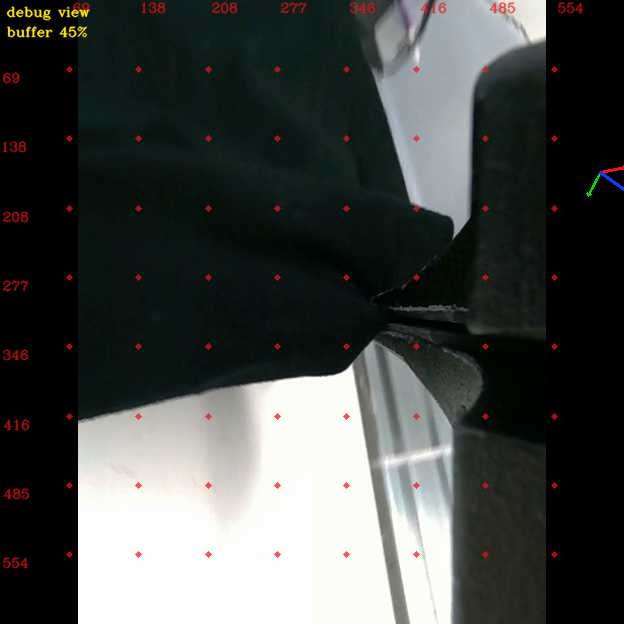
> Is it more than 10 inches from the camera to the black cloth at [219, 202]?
No.
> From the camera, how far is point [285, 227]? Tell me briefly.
7.2 inches or so.
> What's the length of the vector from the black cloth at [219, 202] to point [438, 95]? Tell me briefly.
About 14.6 inches, straight-line.
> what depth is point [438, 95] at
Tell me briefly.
Close to 18.0 inches.
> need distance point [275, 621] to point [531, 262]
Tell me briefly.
roughly 7.5 inches
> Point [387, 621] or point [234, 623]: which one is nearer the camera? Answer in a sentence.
Point [234, 623] is the nearer one.
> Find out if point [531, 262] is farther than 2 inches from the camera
No.
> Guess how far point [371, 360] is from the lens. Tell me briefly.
Maybe 10.2 inches.
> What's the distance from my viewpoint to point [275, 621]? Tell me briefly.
Somewhere near 6.9 inches.
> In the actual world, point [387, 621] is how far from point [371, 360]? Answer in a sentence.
It's about 4.8 inches.
